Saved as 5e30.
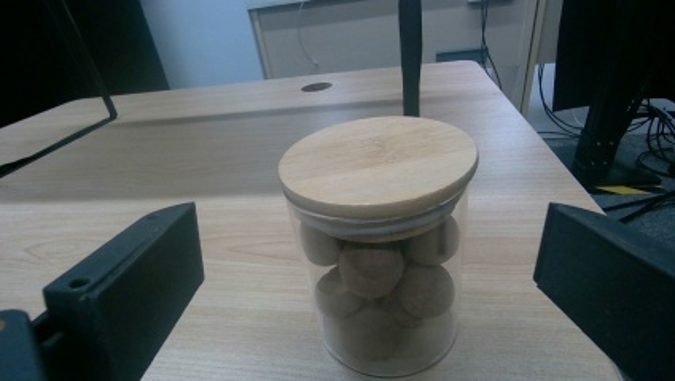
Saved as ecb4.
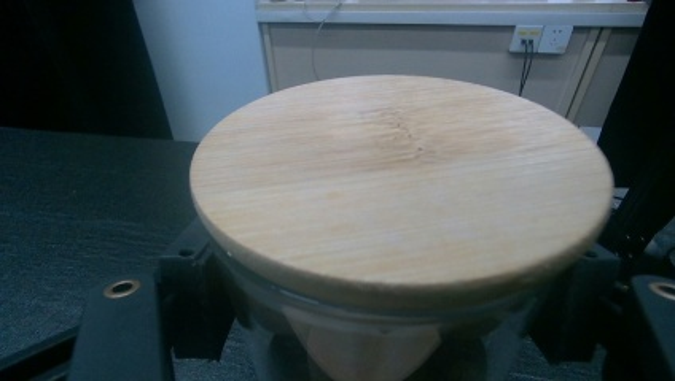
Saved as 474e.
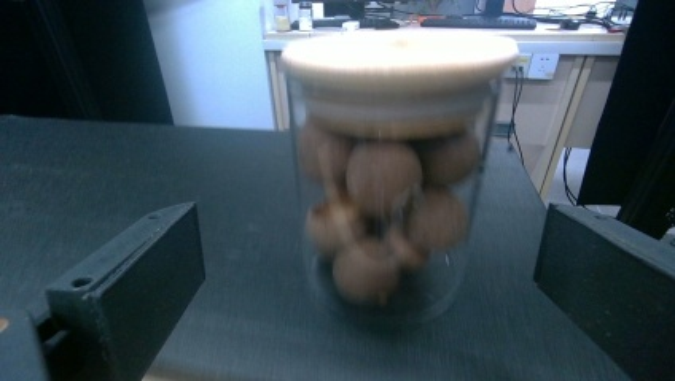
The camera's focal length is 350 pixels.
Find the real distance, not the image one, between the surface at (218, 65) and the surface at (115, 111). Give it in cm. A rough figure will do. 47 centimeters
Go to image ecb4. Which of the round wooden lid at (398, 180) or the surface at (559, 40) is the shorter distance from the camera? The round wooden lid at (398, 180)
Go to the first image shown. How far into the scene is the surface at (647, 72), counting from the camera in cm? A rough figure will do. 114 centimeters
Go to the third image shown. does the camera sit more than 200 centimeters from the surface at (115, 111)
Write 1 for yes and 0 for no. 0
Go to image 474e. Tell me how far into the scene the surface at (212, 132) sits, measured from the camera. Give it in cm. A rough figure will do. 33 centimeters
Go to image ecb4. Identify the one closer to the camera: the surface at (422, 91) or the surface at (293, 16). The surface at (422, 91)
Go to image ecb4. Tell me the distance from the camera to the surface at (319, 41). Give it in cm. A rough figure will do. 133 centimeters
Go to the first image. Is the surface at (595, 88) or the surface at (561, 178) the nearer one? The surface at (561, 178)
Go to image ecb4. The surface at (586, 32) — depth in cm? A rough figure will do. 114 centimeters
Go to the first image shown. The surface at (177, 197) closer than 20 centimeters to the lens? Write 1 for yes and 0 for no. 0
